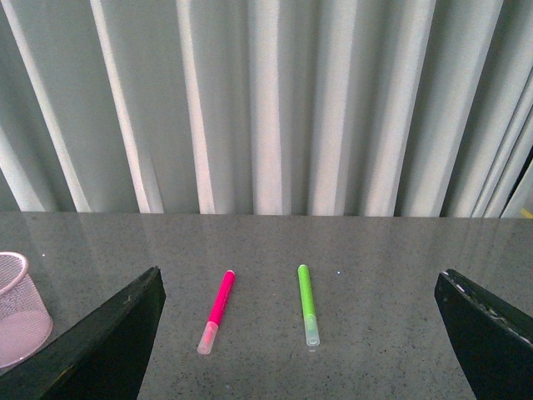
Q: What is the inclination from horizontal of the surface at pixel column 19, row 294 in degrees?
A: 84
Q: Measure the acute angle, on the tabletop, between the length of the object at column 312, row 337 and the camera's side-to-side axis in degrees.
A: 90
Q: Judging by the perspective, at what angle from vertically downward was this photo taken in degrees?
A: 63
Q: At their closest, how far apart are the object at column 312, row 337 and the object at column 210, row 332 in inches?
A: 3.6
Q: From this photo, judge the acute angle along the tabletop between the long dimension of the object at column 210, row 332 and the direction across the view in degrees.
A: 81
